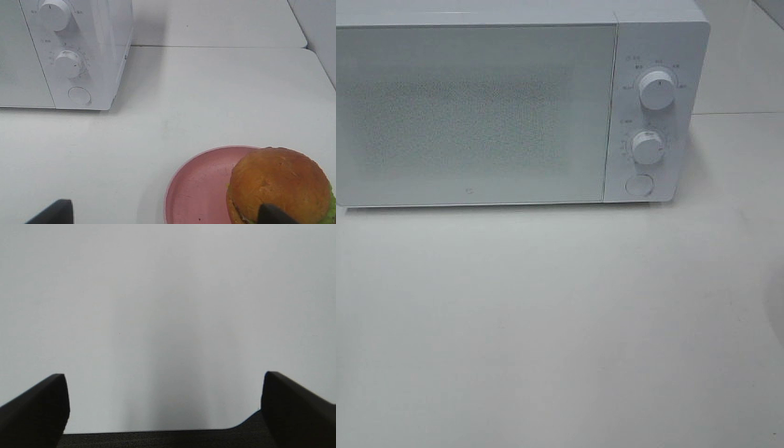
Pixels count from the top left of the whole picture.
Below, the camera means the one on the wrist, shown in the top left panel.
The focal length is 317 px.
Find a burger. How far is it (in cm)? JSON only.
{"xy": [279, 188], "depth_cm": 32.2}
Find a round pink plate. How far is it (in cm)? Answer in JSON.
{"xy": [187, 216], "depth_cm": 40.6}
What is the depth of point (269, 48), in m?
0.688
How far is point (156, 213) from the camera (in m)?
0.415
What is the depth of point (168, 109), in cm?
55.6
